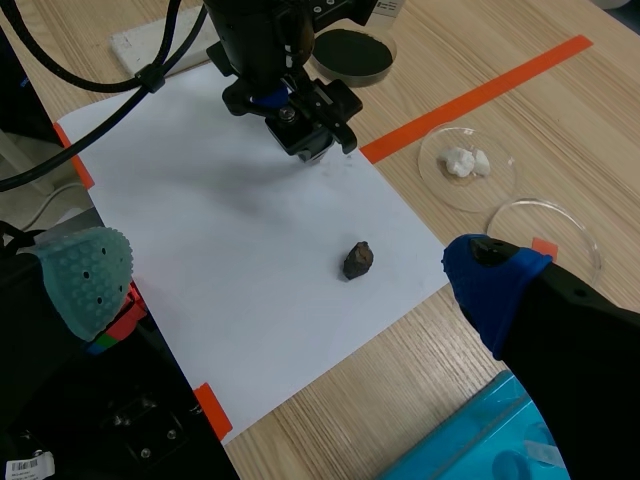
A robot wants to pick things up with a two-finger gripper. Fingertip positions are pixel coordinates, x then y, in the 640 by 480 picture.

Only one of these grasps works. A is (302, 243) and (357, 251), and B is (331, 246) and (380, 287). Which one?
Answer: B

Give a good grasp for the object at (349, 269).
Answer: [[333, 253], [383, 274]]

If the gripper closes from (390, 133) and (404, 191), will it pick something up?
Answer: No

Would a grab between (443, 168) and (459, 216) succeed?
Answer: No

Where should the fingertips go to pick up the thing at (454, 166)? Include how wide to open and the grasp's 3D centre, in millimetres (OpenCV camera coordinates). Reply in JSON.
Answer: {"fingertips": [[457, 144], [472, 189]], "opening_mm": 48, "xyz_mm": [123, -64, 347]}

